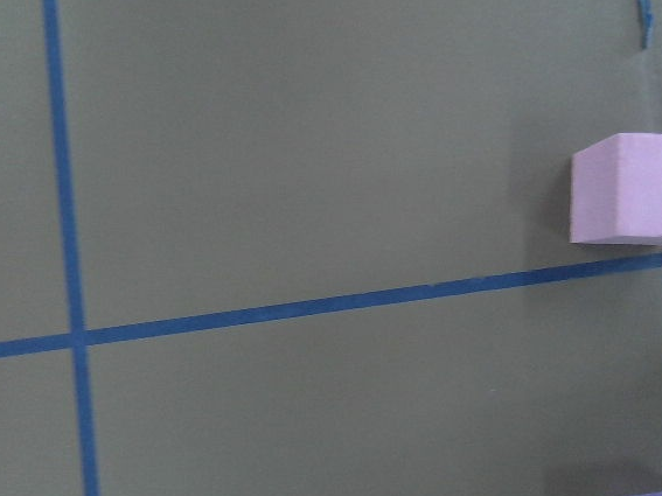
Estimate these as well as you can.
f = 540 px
### The spot at pixel (x=98, y=102): less than 20 cm from camera?
no

### does the spot at pixel (x=314, y=183) sit further than 20 cm away from the lens
yes

### what is distance of the spot at pixel (x=501, y=151) to the camera
Round it.
37 cm

